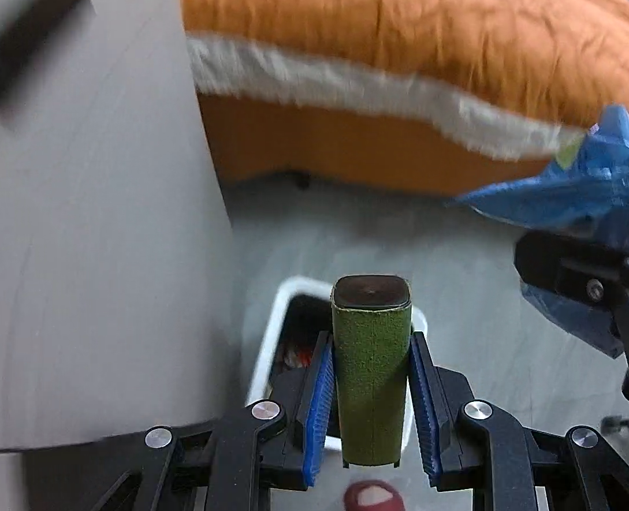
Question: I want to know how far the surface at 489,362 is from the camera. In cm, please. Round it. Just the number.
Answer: 74

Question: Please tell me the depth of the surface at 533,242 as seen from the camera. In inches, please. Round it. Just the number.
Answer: 4

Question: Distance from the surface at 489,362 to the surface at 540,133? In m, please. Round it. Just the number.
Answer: 0.53

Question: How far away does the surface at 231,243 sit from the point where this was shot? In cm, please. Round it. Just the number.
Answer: 63

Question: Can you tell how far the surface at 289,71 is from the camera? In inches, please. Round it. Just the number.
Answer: 18

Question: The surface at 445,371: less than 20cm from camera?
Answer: yes

